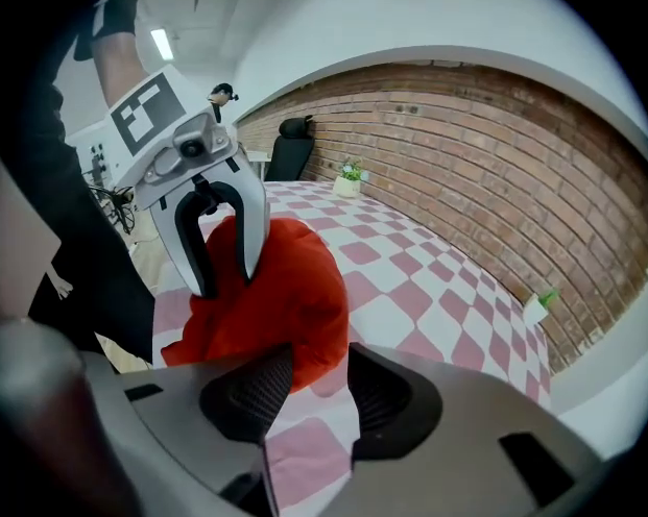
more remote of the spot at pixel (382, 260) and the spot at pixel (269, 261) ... the spot at pixel (382, 260)
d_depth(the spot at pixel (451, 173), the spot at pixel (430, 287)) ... 6.4 inches
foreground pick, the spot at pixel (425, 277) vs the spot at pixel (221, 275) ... the spot at pixel (221, 275)
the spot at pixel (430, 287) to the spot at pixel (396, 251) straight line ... 4.7 inches
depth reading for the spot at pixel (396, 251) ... 14.5 inches
